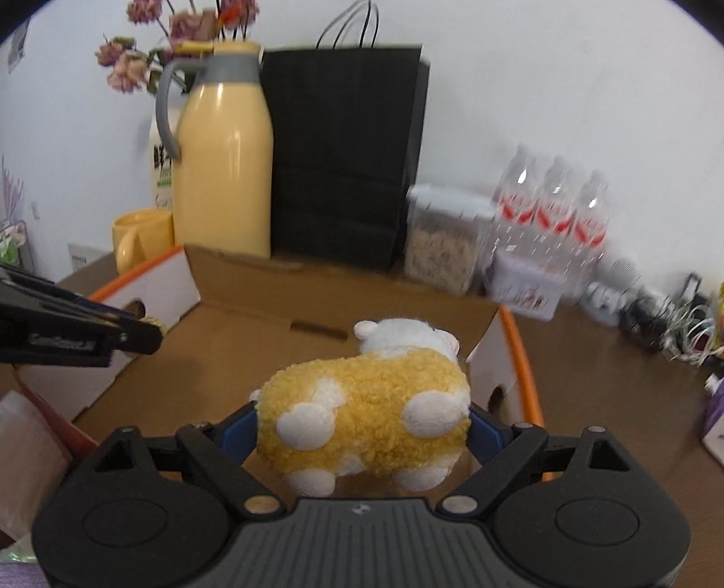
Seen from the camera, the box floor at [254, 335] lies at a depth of 0.314 m.
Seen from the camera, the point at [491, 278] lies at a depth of 0.442 m.
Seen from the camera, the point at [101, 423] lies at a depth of 0.198 m.
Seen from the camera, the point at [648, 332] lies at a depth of 0.413 m.
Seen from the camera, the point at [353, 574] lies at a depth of 0.039 m.
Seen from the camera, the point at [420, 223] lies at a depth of 0.425 m.
